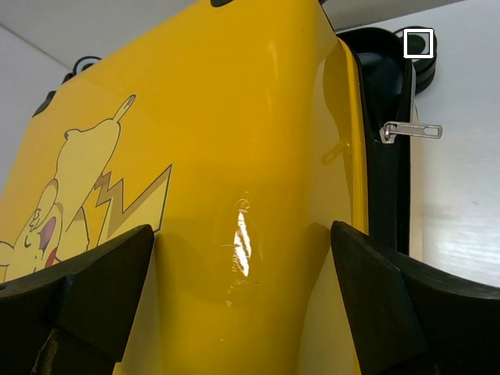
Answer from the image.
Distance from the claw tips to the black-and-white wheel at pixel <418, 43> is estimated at 31.2 cm.
